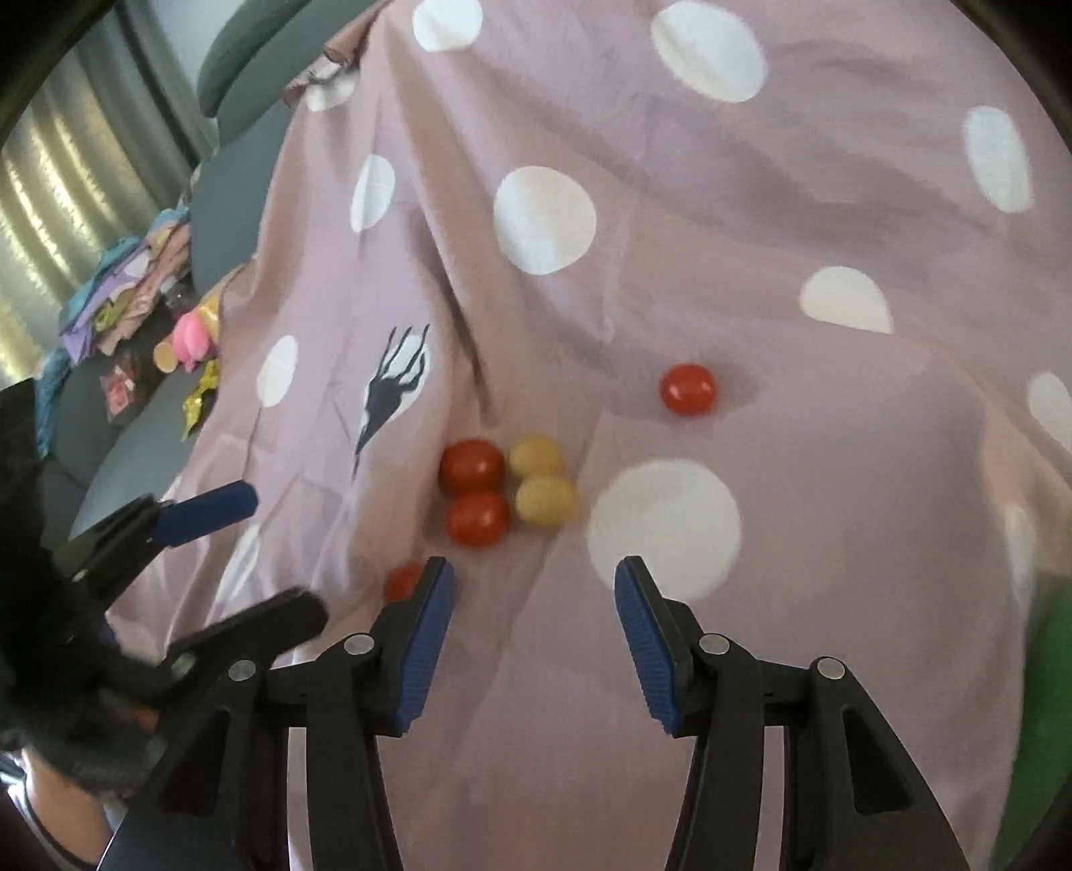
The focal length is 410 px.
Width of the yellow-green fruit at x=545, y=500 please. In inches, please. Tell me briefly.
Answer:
Approximately 1.1in.
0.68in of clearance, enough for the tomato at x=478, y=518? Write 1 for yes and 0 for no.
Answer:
0
